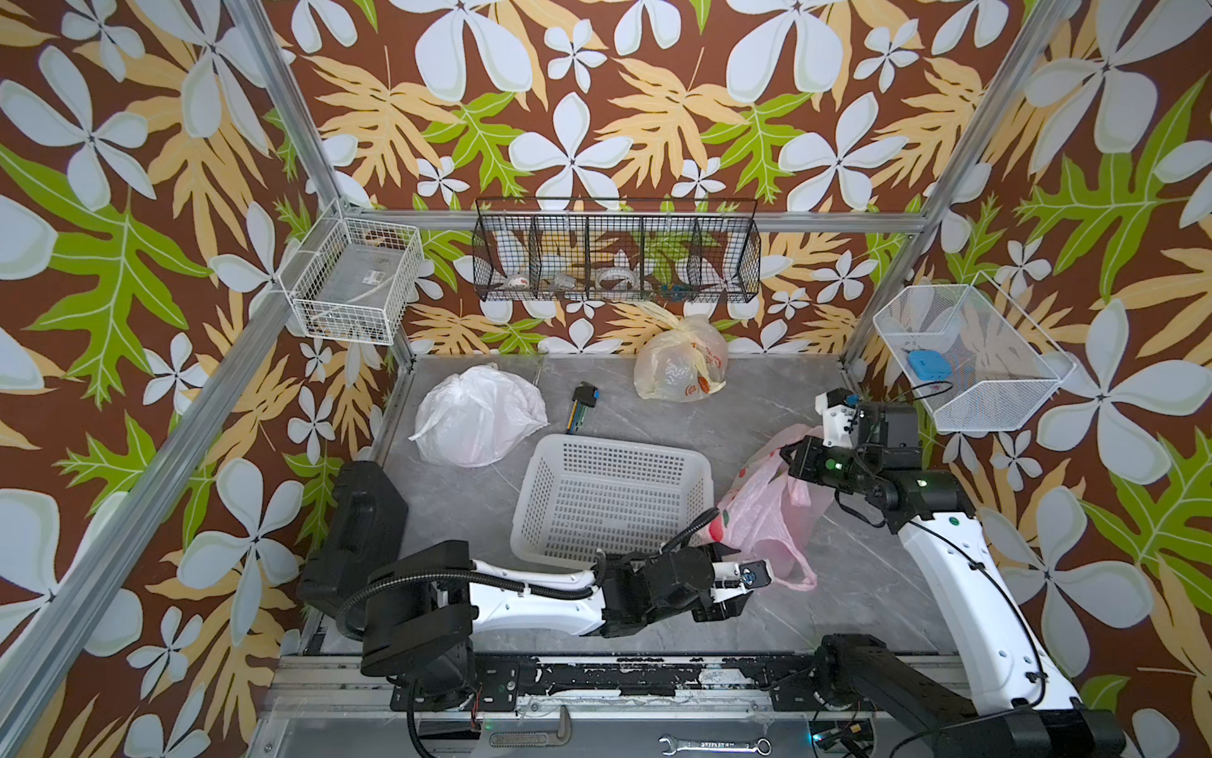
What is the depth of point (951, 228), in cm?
91.4
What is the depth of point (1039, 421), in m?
0.706
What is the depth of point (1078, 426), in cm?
63.8
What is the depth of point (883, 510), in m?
0.529
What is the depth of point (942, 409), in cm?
71.4
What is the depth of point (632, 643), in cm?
80.3
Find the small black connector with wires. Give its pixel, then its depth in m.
(584, 397), 1.124 m
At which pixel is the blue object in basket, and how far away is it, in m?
(929, 364), 0.847 m
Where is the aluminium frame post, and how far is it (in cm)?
(899, 278), 104.8 cm
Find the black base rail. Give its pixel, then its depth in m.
(791, 680), 0.748 m
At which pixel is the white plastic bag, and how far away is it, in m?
(501, 412), 0.966 m
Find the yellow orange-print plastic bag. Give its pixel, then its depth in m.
(685, 362), 1.068 m
